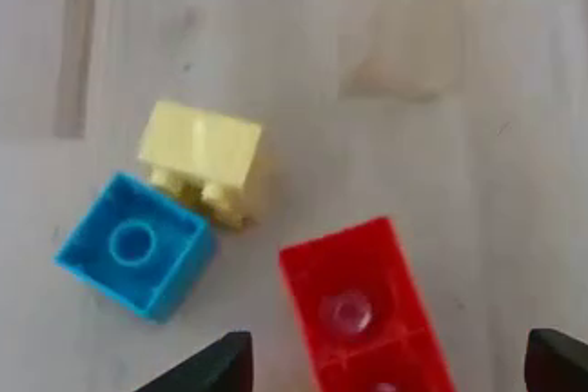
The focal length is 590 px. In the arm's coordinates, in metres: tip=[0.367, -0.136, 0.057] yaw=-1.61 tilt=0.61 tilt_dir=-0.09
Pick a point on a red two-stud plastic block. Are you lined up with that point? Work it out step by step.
Red two-stud plastic block: pixel (374, 354)
Where the gripper would land if it went straight down: (379, 366)
Offset right in the image ≈ -0.001 m
Offset up in the image ≈ 0.002 m
Image right, in the arm's axes = (cos(yaw), sin(yaw)) = (cos(-1.61), sin(-1.61)) = (-0.039, -0.999)
Image up, in the arm's axes = (-sin(yaw), cos(yaw)) = (0.999, -0.039)
Move = offset right × image right + offset up × image up = -0.001 × (-0.039, -0.999) + 0.002 × (0.999, -0.039) = (0.002, 0.001) m
Goal = tip + move = (0.367, -0.136) + (0.002, 0.001) = (0.369, -0.135) m
Distance to move = √(0.002² + 0.001²) = 0.002 m
Lined up (within 0.02 m)? 0.002 < 0.02, so yes
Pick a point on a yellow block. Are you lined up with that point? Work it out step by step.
Yellow block: pixel (204, 149)
Where the gripper would land if it went straight down: (379, 366)
Offset right in the image ≈ -0.047 m
Offset up in the image ≈ 0.059 m
Image right, in the arm's axes = (cos(yaw), sin(yaw)) = (cos(-1.61), sin(-1.61)) = (-0.039, -0.999)
Image up, in the arm's axes = (-sin(yaw), cos(yaw)) = (0.999, -0.039)
Move = offset right × image right + offset up × image up = -0.047 × (-0.039, -0.999) + 0.059 × (0.999, -0.039) = (0.061, 0.045) m
Goal = tip + move = (0.367, -0.136) + (0.061, 0.045) = (0.428, -0.091) m
Distance to move = √(0.061² + 0.045²) = 0.076 m
Lined up (within 0.02 m)? 0.076 ≥ 0.02, so no
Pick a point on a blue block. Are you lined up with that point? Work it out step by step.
Blue block: pixel (135, 245)
Where the gripper would land if it went straight down: (379, 366)
Offset right in the image ≈ -0.068 m
Offset up in the image ≈ 0.035 m
Image right, in the arm's axes = (cos(yaw), sin(yaw)) = (cos(-1.61), sin(-1.61)) = (-0.039, -0.999)
Image up, in the arm's axes = (-sin(yaw), cos(yaw)) = (0.999, -0.039)
Move = offset right × image right + offset up × image up = -0.068 × (-0.039, -0.999) + 0.035 × (0.999, -0.039) = (0.038, 0.067) m
Goal = tip + move = (0.367, -0.136) + (0.038, 0.067) = (0.405, -0.069) m
Distance to move = √(0.038² + 0.067²) = 0.077 m
Lined up (within 0.02 m)? 0.077 ≥ 0.02, so no
